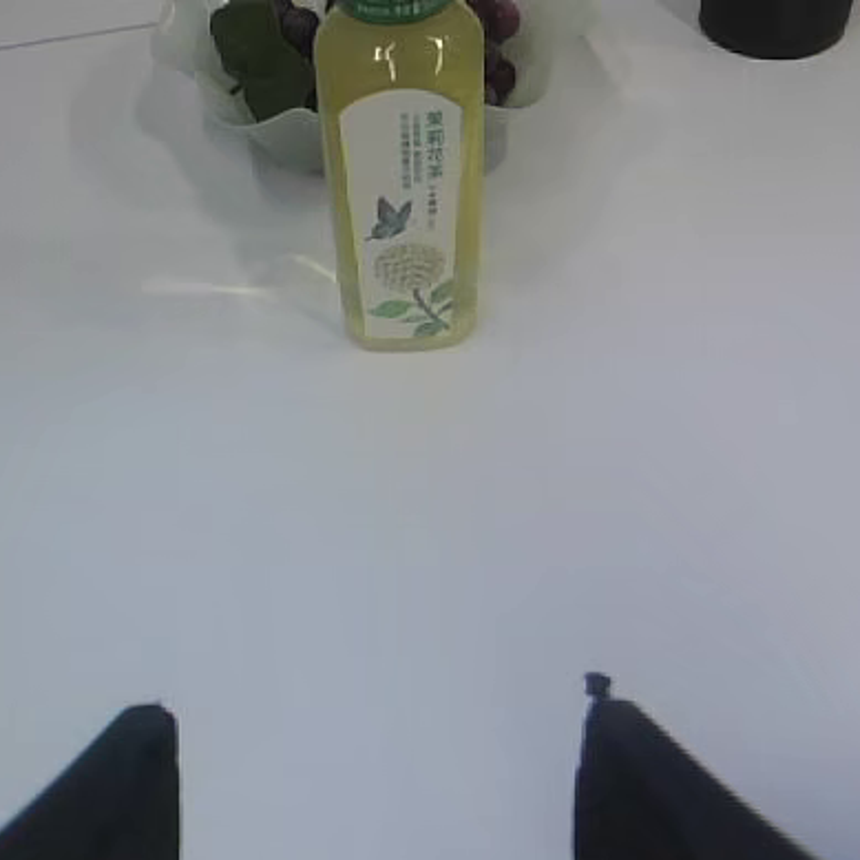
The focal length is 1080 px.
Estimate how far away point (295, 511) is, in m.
0.429
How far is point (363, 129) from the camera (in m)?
0.393
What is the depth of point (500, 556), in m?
0.409
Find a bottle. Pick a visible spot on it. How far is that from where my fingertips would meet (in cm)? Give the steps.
Where the fingertips would meet: pixel (376, 783), depth ≈ 12.0 cm
Bottle: pixel (394, 60), depth ≈ 37.6 cm
Forward = object depth - fingertip depth = 37.6 - 12.0 = 25.6 cm
Right of the fingertips ≈ 1.1 cm
Down from the fingertips ≈ -18.2 cm
Straight-line distance = sqrt(forward^2 + right^2 + down^2) = sqrt(25.6^2 + 1.1^2 + (-18.2)^2) = 31.4 cm
